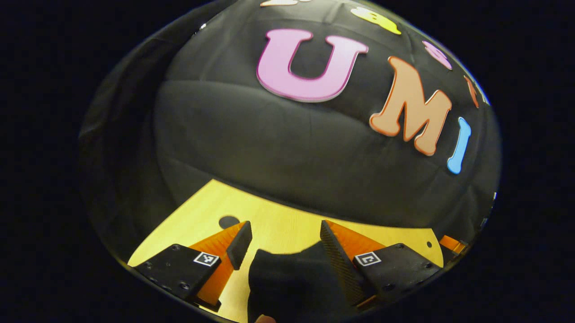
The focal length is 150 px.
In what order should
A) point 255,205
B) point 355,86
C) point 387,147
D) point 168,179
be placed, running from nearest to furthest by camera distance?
point 355,86
point 387,147
point 255,205
point 168,179

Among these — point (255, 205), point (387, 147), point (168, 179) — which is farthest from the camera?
point (168, 179)

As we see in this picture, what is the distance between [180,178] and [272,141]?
19.04 inches

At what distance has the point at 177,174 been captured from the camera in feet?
1.629

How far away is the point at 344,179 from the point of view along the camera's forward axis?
0.392 meters

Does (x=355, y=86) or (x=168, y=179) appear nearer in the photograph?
(x=355, y=86)

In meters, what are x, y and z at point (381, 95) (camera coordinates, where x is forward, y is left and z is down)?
(0.252, -0.227, -0.185)

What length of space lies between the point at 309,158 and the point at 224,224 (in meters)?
0.298

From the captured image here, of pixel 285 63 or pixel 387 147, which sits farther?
pixel 387 147

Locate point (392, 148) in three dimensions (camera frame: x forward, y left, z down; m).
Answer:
(0.323, -0.299, -0.046)

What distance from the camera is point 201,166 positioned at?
45.0 centimetres

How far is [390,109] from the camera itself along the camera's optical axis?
10.70 inches

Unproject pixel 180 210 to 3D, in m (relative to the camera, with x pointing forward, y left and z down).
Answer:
(0.279, 0.285, 0.145)

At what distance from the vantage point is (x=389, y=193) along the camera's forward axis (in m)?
0.389

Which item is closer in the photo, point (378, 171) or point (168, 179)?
point (378, 171)

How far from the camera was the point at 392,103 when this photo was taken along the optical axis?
0.261m

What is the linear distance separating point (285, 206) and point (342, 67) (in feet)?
1.559

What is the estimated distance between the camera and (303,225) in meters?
0.375

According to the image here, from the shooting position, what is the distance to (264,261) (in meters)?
0.237

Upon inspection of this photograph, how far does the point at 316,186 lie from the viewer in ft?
1.370

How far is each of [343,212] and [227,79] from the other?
596 mm

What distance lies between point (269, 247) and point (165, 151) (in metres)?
0.563

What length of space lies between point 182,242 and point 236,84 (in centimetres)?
44.3
